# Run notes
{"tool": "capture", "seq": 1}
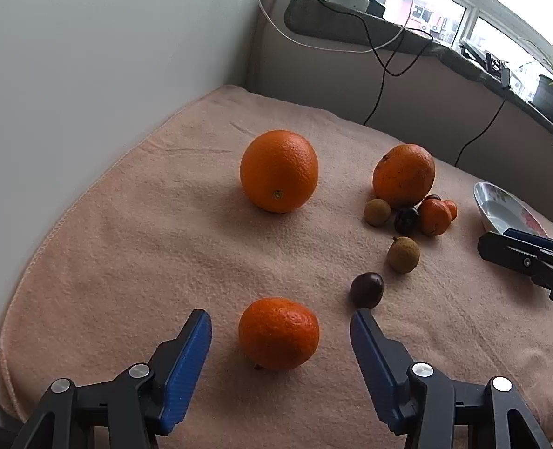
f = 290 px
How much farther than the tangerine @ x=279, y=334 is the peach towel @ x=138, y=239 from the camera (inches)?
2.3 inches
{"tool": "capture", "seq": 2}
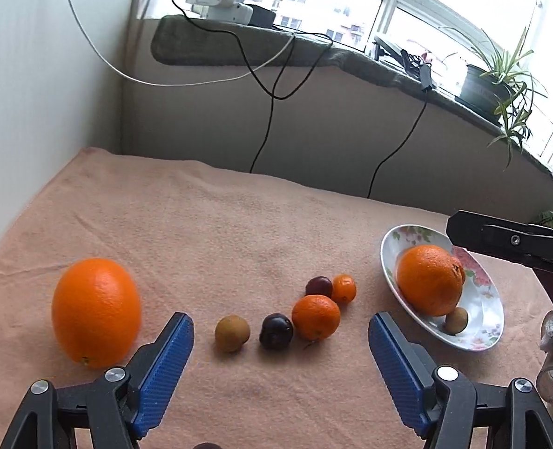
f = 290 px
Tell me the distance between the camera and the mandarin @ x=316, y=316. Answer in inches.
7.8 inches
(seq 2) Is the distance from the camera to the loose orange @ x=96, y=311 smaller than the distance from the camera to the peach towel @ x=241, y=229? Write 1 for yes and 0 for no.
1
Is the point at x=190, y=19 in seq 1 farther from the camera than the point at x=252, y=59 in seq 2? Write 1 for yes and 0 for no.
0
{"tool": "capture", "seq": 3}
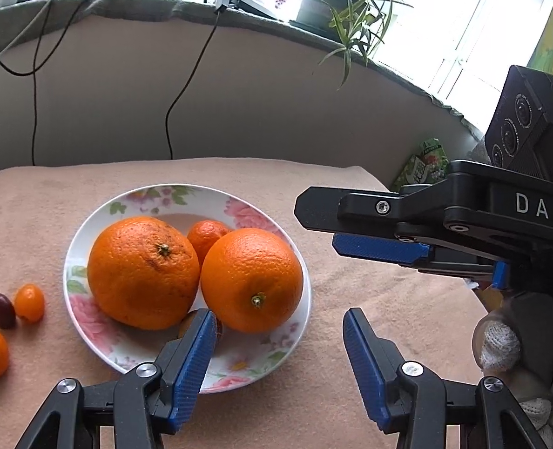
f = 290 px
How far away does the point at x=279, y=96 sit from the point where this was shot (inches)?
18.8 inches
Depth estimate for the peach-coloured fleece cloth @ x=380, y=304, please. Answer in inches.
10.1 inches
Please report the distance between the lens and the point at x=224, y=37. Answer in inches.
14.2 inches
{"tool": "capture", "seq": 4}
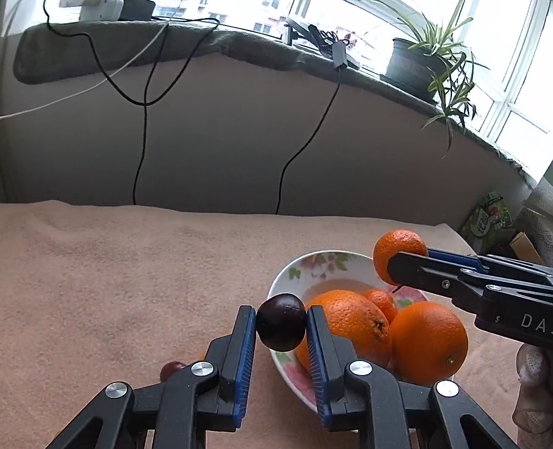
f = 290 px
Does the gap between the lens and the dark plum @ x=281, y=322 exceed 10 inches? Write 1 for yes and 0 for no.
0
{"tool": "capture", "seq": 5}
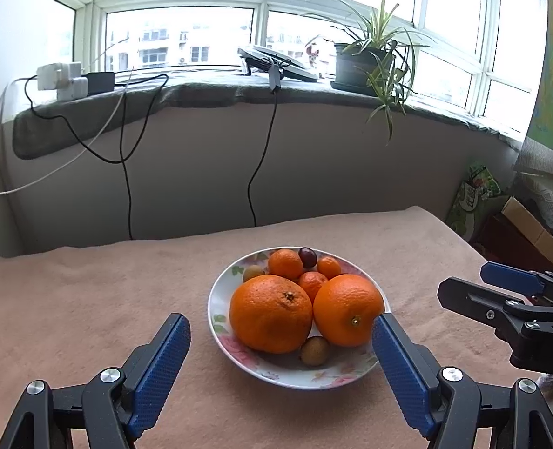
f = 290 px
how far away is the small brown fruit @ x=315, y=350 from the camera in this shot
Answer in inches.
8.7 inches
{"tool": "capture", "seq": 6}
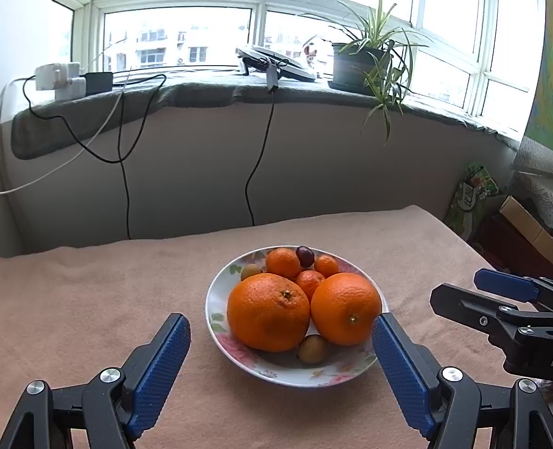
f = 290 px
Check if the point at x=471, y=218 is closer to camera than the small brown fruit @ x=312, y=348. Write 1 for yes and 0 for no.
0
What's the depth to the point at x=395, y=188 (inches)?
27.2 inches
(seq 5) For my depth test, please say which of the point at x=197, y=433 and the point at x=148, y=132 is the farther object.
The point at x=148, y=132
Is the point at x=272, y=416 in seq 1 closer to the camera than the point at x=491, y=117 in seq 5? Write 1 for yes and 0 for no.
1
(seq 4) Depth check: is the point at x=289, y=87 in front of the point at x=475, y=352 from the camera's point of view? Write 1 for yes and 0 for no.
0
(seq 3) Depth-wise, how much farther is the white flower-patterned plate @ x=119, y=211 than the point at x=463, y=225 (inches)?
5.5 inches
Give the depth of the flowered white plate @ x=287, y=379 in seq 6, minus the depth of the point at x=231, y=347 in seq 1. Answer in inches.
2.0 inches
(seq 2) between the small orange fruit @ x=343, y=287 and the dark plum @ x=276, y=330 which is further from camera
The small orange fruit
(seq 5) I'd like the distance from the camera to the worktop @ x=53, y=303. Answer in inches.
9.9 inches
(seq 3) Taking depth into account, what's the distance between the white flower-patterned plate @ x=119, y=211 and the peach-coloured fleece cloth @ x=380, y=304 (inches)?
9.8 inches
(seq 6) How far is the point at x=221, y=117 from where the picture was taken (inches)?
17.9 inches
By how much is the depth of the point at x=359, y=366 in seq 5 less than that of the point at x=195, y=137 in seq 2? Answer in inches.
10.4 inches
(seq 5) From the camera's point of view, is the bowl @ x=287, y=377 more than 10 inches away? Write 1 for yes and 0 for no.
0
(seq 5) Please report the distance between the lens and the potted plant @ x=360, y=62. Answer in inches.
20.8 inches
